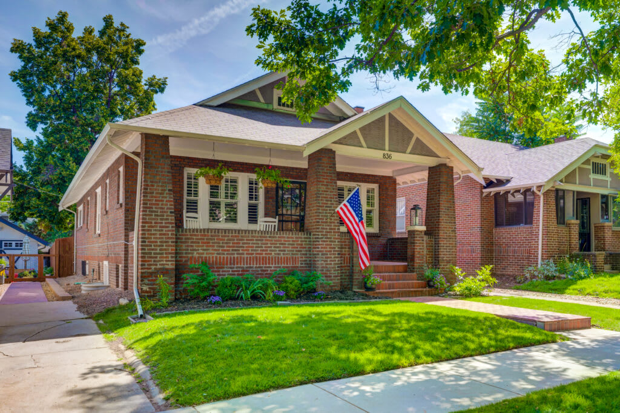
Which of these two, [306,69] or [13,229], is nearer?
[306,69]

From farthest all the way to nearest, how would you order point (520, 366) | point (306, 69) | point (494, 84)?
point (494, 84)
point (306, 69)
point (520, 366)

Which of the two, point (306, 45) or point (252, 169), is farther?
point (252, 169)

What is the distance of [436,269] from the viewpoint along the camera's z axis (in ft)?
44.4

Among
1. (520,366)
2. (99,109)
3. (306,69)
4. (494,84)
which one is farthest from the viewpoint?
(99,109)

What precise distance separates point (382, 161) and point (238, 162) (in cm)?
461

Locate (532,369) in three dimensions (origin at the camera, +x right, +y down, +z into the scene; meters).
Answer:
(2.84, 2.09, 5.76)

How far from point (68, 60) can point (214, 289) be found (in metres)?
25.3

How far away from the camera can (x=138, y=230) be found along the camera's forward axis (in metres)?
9.93

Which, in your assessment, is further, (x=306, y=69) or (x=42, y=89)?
(x=42, y=89)

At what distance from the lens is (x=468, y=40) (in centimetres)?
731

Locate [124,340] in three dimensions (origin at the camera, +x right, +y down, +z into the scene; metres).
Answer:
(-3.02, 2.19, 7.33)

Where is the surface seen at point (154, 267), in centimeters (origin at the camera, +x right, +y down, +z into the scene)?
(-340, 133, 984)

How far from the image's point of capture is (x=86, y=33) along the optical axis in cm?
2984

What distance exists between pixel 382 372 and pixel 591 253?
1548 centimetres

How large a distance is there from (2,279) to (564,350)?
25691 mm

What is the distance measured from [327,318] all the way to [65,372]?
416 cm

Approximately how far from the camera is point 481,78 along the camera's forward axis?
12172 mm

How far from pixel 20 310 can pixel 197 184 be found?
5525 mm

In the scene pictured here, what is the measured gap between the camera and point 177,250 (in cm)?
1035

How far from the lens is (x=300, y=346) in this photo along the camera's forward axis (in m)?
6.18

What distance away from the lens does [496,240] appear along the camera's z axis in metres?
18.7

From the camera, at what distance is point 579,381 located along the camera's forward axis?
521 cm
